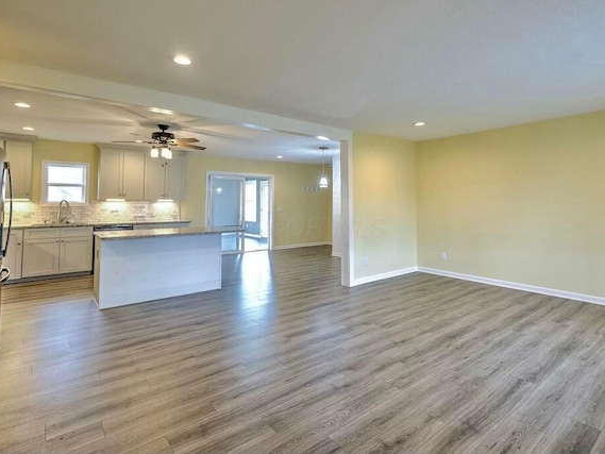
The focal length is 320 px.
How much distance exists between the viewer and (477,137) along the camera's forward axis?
539 cm

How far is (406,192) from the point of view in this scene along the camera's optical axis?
6.24 meters

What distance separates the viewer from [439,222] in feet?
19.9

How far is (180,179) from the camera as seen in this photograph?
25.1ft

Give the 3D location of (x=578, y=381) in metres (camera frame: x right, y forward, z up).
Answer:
(2.13, 2.38, -1.19)

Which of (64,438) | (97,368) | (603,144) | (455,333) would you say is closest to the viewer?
(64,438)

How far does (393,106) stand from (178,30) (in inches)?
105

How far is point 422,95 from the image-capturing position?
360 centimetres

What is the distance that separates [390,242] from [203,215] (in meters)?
4.81

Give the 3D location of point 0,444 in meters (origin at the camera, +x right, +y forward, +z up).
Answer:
(-1.68, 1.87, -1.21)

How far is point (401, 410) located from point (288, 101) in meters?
3.36

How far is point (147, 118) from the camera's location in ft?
15.2

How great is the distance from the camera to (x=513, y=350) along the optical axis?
2.90 m

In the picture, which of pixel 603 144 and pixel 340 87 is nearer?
pixel 340 87

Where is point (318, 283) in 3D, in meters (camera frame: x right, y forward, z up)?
(0.29, 5.56, -0.98)

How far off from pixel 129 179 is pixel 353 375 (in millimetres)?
6384

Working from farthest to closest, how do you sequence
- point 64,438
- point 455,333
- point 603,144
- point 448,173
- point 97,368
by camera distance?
point 448,173, point 603,144, point 455,333, point 97,368, point 64,438

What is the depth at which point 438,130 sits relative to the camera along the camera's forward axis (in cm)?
530

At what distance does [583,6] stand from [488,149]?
11.7 feet

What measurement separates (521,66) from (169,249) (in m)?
4.73

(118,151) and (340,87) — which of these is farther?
(118,151)

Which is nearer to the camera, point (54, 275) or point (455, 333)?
point (455, 333)

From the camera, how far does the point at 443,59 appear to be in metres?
2.71
